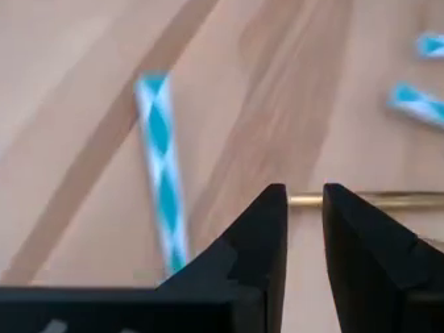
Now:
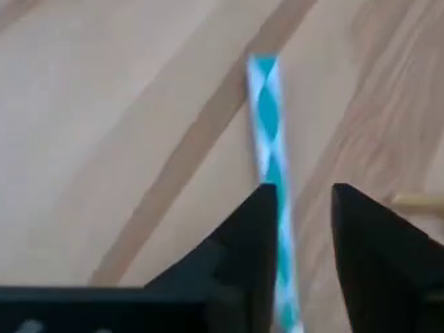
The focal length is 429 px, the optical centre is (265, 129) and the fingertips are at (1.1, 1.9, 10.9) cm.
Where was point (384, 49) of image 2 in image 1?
[270, 60]
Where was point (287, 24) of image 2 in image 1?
[177, 42]
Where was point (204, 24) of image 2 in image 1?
[94, 46]
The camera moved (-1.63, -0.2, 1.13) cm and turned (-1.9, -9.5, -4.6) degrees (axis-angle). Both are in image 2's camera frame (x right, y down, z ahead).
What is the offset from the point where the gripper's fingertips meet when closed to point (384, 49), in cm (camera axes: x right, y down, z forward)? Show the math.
In image 1: (270, 60)
Lens distortion: small
Without the rotation = (270, 60) rotated by (1.9, 9.5, 4.6) degrees = (348, 48)
Parallax in x = 348 - 384 = -36 px
Pixels from centre = 348 - 265 = 83 px
Depth = (focal length * move right - pixels from centre * move ahead) / parallax = (429 * (-1.63) - 83 * 1.13) / (-36) = (-699.27 - 93.79) / (-36) = -793.06 / (-36) = 22.0 cm
Right of the camera = (x - centre x) * depth / focal length = (384 - 265) * 22.0 / 429 = 6.1 cm
Down from the camera = (y - centre y) * depth / focal length = (49 - 129) * 22.0 / 429 = -4.1 cm
Offset = (right, down, depth) - fingertips = (6.1, -4.1, 22.0) - (1.1, 1.9, 10.9) = (5.0, -6.0, 11.1) cm
Would the fingertips close on that exact spot? no
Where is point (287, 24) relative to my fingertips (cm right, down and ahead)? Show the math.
In image 1: (177, 42)
Lens distortion: small
Without the rotation = (177, 42) rotated by (1.9, 9.5, 4.6) degrees = (257, 25)
Parallax in x = 257 - 287 = -30 px
Pixels from centre = 257 - 265 = -8 px
Depth = (focal length * move right - pixels from centre * move ahead) / parallax = (429 * (-1.63) - (-8) * 1.13) / (-30) = (-699.27 - (-9.04)) / (-30) = -690.23 / (-30) = 23.0 cm
Right of the camera = (x - centre x) * depth / focal length = (287 - 265) * 23.0 / 429 = 1.2 cm
Down from the camera = (y - centre y) * depth / focal length = (24 - 129) * 23.0 / 429 = -5.6 cm
Offset = (right, down, depth) - fingertips = (1.2, -5.6, 23.0) - (1.1, 1.9, 10.9) = (0.1, -7.5, 12.1) cm
Would the fingertips close on that exact spot? no
